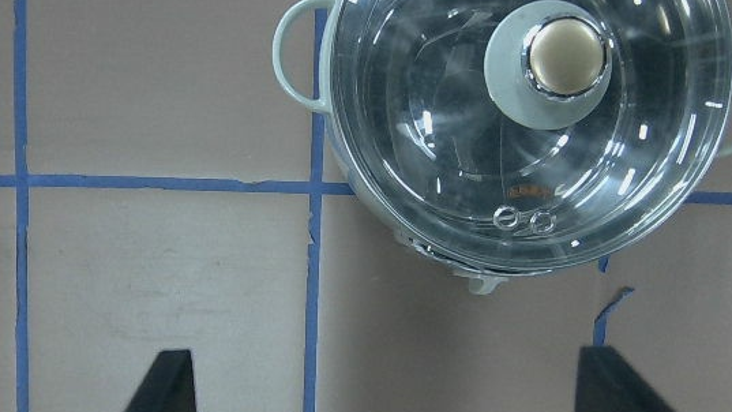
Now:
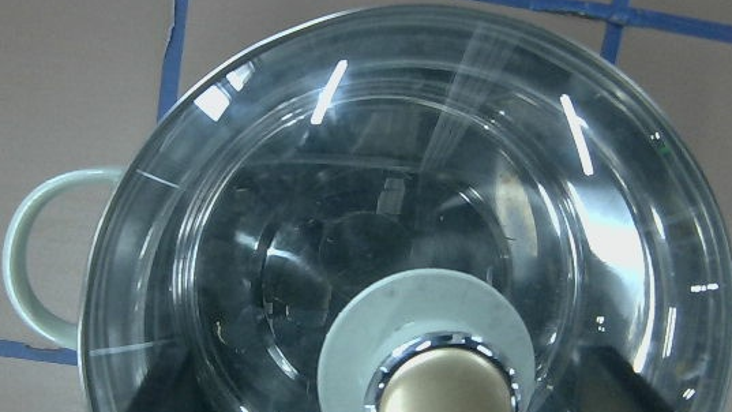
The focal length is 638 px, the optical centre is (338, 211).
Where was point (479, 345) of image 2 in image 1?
[581, 18]
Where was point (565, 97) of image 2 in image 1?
out of view
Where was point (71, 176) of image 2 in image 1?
out of view
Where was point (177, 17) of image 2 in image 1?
out of view
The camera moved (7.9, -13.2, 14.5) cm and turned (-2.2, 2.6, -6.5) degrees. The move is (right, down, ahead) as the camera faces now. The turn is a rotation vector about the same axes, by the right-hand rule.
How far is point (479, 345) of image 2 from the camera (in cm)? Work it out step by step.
Match in image 1: (581, 18)
Lens distortion: small
Corrected for the turn = (581, 18) rotated by (2.2, -2.6, 6.5) degrees = (572, 22)
Parallax in y = 22 - 345 = -323 px
Pixels from centre = 22 - 211 = -189 px
Depth = (focal length × move down - pixels from centre × move ahead) / parallax = (638 × (-13.2) - (-189) × 14.5) / (-323) = (-8421.6 - (-2740.5)) / (-323) = -5681.1 / (-323) = 17.6 cm
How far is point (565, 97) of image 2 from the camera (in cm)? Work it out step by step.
Match in image 1: out of view, so can't triangulate
Estimated depth ≈ 23.0 cm
